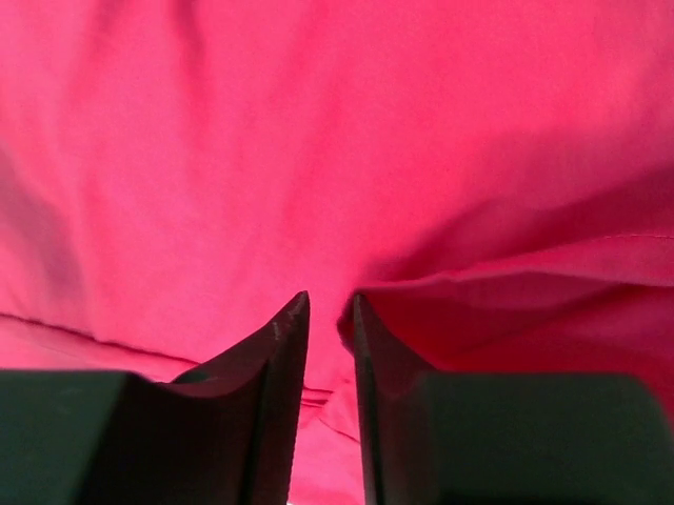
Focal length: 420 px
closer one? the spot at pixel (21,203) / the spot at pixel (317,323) The spot at pixel (317,323)
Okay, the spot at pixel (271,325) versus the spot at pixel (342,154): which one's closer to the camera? The spot at pixel (271,325)
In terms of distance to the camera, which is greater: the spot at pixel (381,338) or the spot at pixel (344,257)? The spot at pixel (344,257)
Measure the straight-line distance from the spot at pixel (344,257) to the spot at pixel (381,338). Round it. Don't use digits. Six centimetres
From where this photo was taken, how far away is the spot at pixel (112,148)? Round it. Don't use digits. Twenty centimetres
